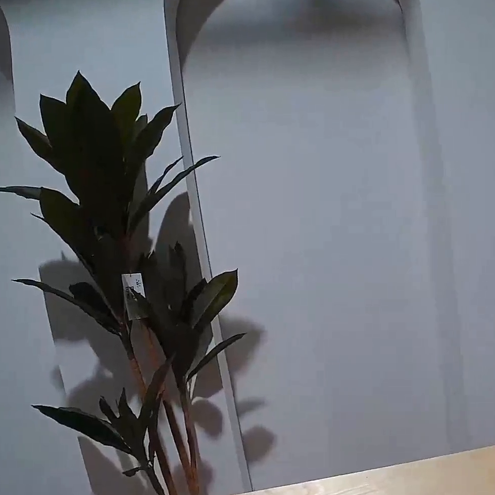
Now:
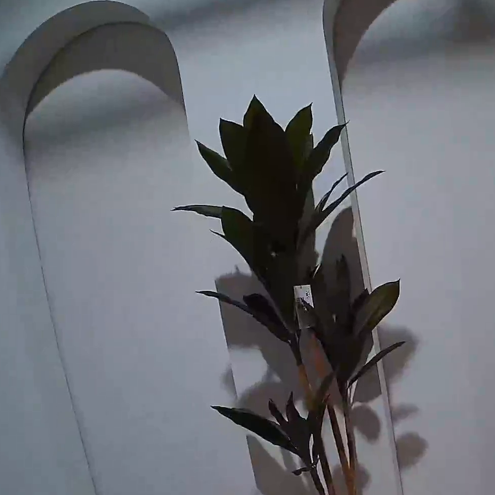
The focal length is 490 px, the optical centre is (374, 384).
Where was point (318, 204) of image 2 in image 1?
[151, 188]
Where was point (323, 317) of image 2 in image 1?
[157, 307]
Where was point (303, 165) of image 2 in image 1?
[132, 146]
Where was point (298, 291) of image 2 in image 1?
[128, 279]
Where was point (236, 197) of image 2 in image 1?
[57, 178]
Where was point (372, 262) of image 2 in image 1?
[209, 250]
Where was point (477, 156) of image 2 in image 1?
[320, 148]
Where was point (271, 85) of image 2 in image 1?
[103, 63]
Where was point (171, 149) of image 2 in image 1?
[2, 130]
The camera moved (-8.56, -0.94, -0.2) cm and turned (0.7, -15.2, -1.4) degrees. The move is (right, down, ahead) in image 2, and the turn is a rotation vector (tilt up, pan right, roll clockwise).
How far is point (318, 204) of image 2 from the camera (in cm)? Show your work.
In image 1: (151, 188)
Lens distortion: too large to triangulate
Estimated depth ≈ 153.3 cm
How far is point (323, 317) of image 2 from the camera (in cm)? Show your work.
In image 1: (157, 307)
Lens distortion: too large to triangulate
Estimated depth ≈ 153.2 cm
